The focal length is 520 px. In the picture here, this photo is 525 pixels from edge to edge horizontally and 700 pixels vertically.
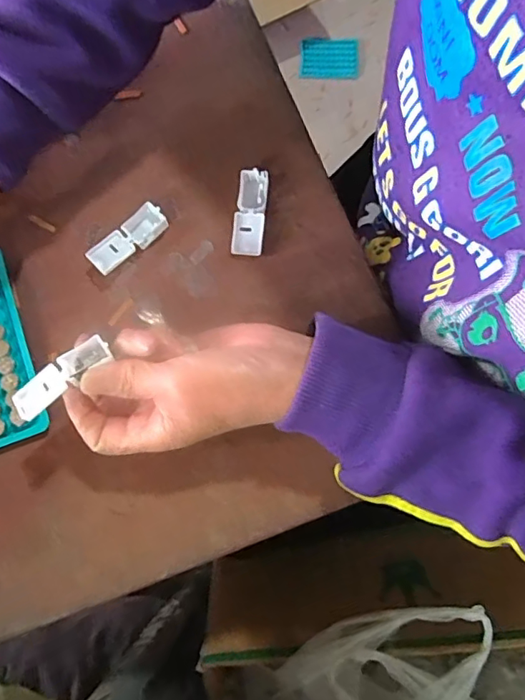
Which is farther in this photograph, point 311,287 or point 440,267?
point 311,287

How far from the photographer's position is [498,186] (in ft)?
0.741

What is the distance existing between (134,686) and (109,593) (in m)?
0.307

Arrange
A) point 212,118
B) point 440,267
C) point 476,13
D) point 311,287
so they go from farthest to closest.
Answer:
1. point 212,118
2. point 311,287
3. point 440,267
4. point 476,13

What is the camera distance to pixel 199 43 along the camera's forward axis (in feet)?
1.263

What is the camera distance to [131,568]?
312mm

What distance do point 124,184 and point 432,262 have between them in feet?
0.694

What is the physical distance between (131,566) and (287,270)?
0.683 feet

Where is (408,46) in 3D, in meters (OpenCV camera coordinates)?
(0.074, -0.153, 0.269)

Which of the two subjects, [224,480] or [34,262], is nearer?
[224,480]

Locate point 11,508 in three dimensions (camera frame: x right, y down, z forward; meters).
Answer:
(-0.158, 0.099, 0.326)

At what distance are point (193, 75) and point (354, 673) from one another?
1.747ft

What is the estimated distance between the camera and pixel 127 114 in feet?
1.227

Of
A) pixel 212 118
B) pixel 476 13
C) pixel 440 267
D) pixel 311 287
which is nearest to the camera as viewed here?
pixel 476 13

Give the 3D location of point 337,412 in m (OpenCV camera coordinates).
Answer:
(0.038, 0.031, 0.260)

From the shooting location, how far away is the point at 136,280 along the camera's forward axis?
0.350 m

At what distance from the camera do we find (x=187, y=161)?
365 millimetres

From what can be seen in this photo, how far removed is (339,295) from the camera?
33.6cm

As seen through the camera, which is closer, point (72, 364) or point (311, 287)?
point (72, 364)

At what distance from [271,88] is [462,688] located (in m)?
0.514

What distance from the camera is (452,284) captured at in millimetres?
291

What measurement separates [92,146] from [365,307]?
0.723 feet

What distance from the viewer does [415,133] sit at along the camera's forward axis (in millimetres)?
275
